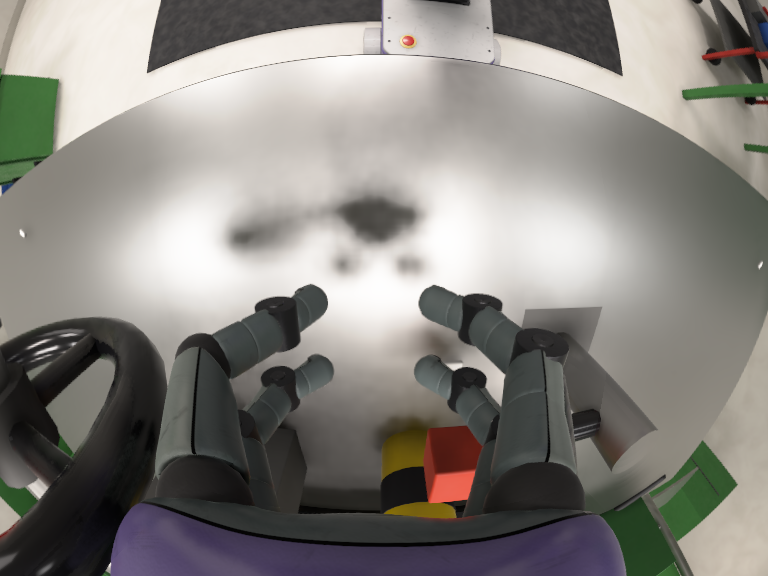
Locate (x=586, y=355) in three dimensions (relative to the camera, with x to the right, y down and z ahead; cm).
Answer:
(17.6, 5.9, 20.5)

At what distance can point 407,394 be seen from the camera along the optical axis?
267 millimetres

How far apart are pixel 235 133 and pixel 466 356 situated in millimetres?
271

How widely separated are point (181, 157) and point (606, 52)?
5.293ft

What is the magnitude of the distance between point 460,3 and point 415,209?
0.872 metres

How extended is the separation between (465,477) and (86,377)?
558 mm

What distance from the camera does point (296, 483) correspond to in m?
0.263

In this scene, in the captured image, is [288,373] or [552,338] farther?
[288,373]

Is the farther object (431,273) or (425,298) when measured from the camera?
(431,273)

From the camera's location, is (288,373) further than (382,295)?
No

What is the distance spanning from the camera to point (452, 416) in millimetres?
279

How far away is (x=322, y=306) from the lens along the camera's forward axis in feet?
0.391

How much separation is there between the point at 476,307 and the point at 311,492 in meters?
0.400

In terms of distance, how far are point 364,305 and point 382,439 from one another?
0.165 meters

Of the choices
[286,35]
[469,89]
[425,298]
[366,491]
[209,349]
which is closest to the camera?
[209,349]

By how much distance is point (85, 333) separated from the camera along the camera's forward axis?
0.336ft

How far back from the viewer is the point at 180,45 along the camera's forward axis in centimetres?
71.8

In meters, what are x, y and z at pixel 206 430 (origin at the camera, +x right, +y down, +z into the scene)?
(-0.034, 0.027, 0.043)

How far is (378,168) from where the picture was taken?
0.195 metres

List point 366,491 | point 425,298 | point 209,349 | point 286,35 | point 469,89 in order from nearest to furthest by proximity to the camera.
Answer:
point 209,349
point 425,298
point 469,89
point 366,491
point 286,35

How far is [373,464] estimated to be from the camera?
0.310 m

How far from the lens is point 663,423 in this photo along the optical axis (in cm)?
33.1

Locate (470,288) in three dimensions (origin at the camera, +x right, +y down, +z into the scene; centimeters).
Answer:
(7.0, 0.0, 22.8)
